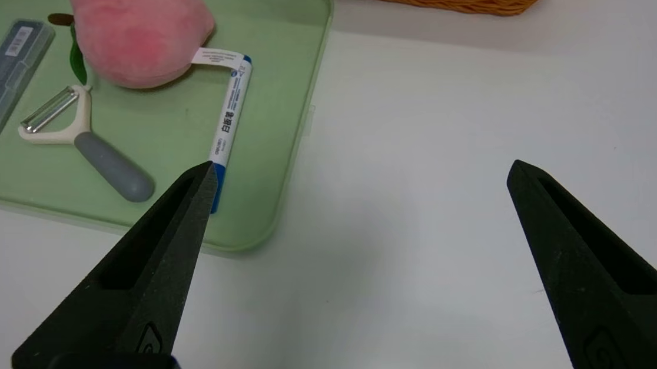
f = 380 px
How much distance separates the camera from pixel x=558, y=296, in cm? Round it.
9 centimetres.
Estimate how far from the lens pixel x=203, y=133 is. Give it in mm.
329 millimetres.
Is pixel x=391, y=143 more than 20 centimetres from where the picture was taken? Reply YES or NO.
YES.
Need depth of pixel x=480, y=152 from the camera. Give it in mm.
310 millimetres.
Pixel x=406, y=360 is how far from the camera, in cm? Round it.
26 centimetres.
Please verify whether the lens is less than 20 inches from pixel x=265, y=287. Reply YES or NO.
YES.
